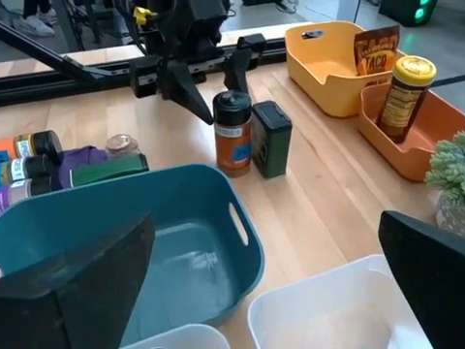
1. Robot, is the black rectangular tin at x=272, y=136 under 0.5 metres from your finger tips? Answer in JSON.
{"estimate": true}
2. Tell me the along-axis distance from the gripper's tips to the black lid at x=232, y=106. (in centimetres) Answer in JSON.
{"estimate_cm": 26.2}
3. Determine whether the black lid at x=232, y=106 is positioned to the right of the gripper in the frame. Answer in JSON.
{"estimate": false}
